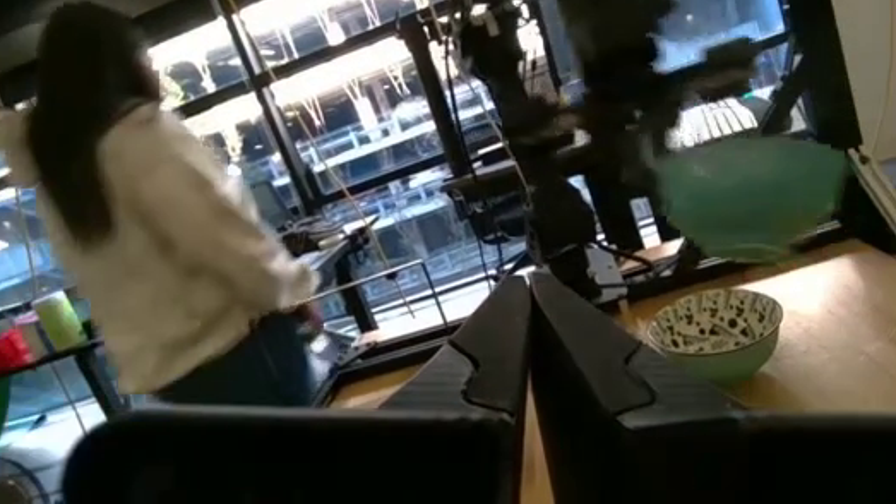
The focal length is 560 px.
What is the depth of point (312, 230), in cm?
245.7
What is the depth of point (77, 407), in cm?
305.2
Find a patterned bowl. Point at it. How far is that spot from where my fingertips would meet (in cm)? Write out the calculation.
Where the fingertips would meet: pixel (531, 298), depth ≈ 11.0 cm
Patterned bowl: pixel (711, 331), depth ≈ 57.1 cm
Ahead = object depth − fingertip depth = 57.1 − 11.0 = 46.1 cm
Right of the fingertips ≈ 23.0 cm
Down from the fingertips ≈ 11.6 cm
Straight-line distance = √(ahead² + right² + down²) = √(46.1² + 23.0² + 11.6²) = 52.8 cm
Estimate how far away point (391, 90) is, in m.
3.21
